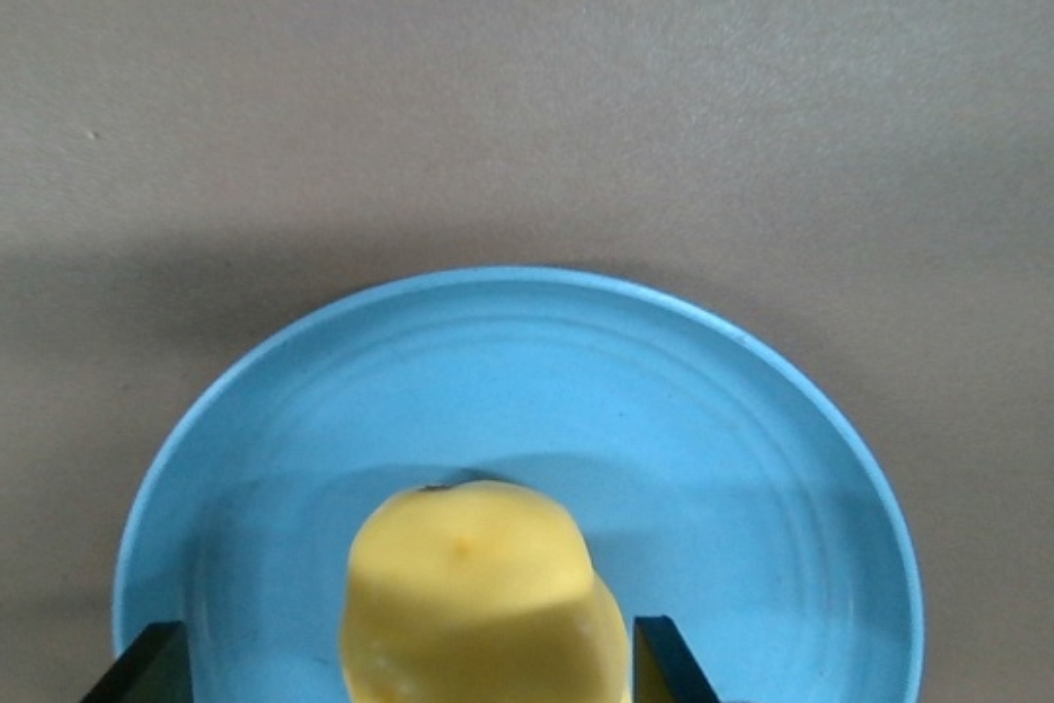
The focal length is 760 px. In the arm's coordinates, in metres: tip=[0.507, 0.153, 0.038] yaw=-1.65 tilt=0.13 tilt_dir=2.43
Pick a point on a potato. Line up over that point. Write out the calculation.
Potato: at (488, 659)
Going straight down, the gripper lands at: (413, 643)
Offset right in the picture ≈ 0.017 m
Offset up in the picture ≈ 0.006 m, after correcting for the viewing angle (in raw pixels, the point is below the landing spot)
Picture right, in the arm's axes = (cos(yaw), sin(yaw)) = (cos(-1.65), sin(-1.65)) = (-0.079, -0.997)
Picture up, in the arm's axes = (-sin(yaw), cos(yaw)) = (0.997, -0.079)
Move = offset right × picture right + offset up × picture up = 0.017 × (-0.079, -0.997) + 0.006 × (0.997, -0.079) = (0.005, -0.017) m
New position = tip + move = (0.507, 0.153) + (0.005, -0.017) = (0.512, 0.136) m
Length of the move = √(0.005² + (-0.017)²) = 0.018 m
Lined up before the move (within 0.02 m)? 0.018 < 0.02, so yes
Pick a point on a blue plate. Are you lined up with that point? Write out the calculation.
Blue plate: at (771, 463)
Going straight down, the gripper lands at: (413, 643)
Offset right in the picture ≈ 0.082 m
Offset up in the picture ≈ 0.034 m
Picture right, in the arm's axes = (cos(yaw), sin(yaw)) = (cos(-1.65), sin(-1.65)) = (-0.079, -0.997)
Picture up, in the arm's axes = (-sin(yaw), cos(yaw)) = (0.997, -0.079)
Move = offset right × picture right + offset up × picture up = 0.082 × (-0.079, -0.997) + 0.034 × (0.997, -0.079) = (0.027, -0.084) m
New position = tip + move = (0.507, 0.153) + (0.027, -0.084) = (0.534, 0.069) m
Length of the move = √(0.027² + (-0.084)²) = 0.088 m
Lined up (within 0.02 m)? 0.088 ≥ 0.02, so no
